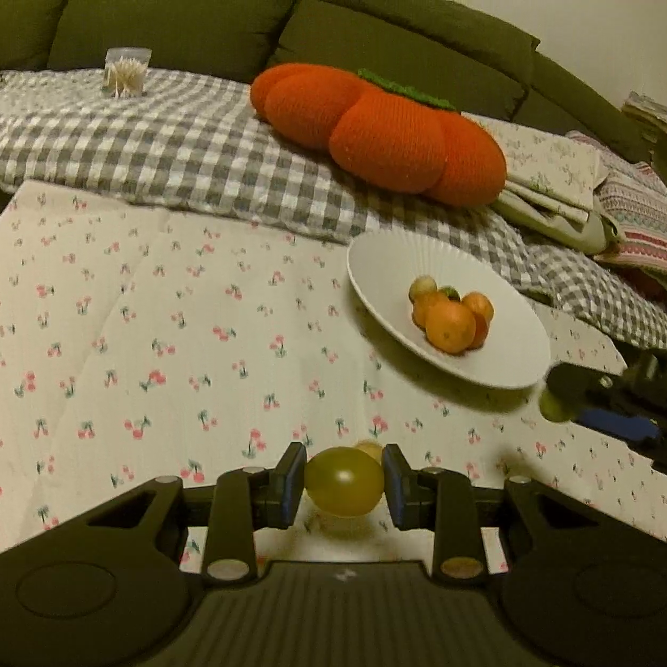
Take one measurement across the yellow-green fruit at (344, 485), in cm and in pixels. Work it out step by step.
Actual span ≈ 2.8 cm
Endpoints: (344, 447), (344, 517)
Apparent span = 517 - 447 = 70 px
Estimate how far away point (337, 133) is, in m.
0.368
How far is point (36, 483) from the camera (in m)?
0.158
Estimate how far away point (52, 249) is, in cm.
27.2
